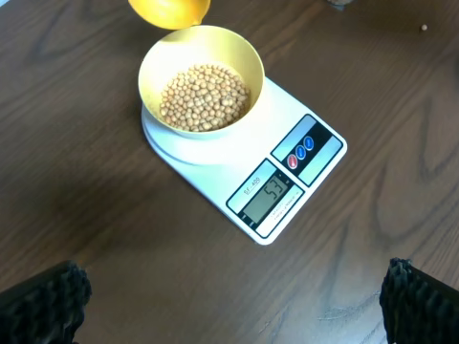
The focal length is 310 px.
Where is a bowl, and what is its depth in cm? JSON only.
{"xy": [200, 44], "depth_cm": 32.1}
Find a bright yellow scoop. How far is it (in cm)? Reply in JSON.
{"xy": [172, 14], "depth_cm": 25.3}
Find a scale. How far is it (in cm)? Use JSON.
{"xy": [257, 170], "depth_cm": 32.8}
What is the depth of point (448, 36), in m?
0.418
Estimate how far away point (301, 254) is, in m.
0.320
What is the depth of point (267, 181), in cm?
32.6
